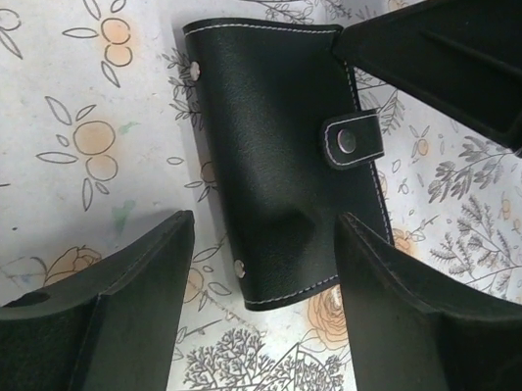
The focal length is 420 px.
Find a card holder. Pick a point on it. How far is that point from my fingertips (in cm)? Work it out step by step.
Where the fingertips would meet: at (264, 221), depth ≈ 14.9 cm
Card holder: at (295, 144), depth ≈ 16.2 cm
Ahead = object depth - fingertip depth = 16.2 - 14.9 = 1.3 cm
Right of the fingertips ≈ 1.2 cm
Down from the fingertips ≈ -2.8 cm
Distance = √(ahead² + right² + down²) = √(1.3² + 1.2² + (-2.8)²) = 3.3 cm
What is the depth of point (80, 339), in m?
0.062
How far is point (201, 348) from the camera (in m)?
0.154
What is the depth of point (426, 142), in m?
0.236
